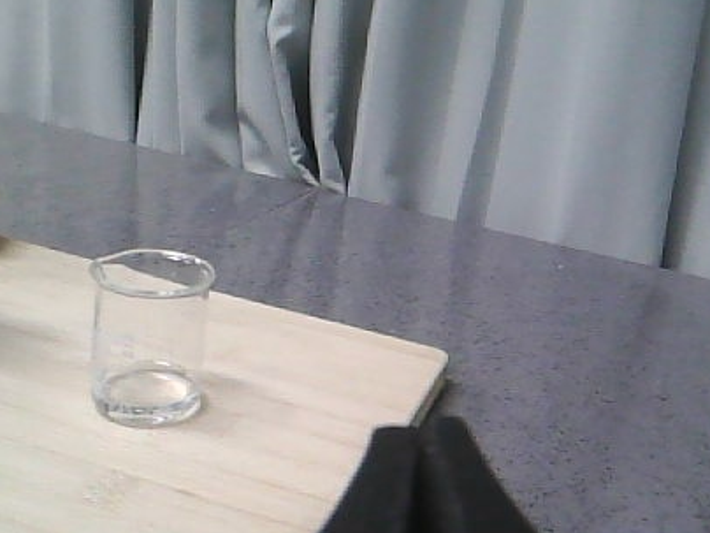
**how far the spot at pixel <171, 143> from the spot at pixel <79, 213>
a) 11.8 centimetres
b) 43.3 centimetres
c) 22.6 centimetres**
c)

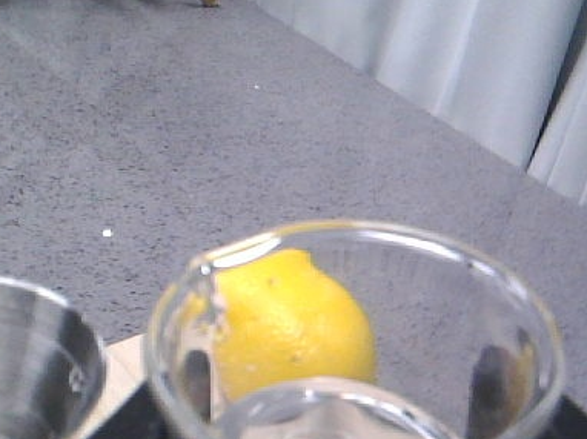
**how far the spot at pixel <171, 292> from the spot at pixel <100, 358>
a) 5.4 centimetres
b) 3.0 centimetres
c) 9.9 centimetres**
a)

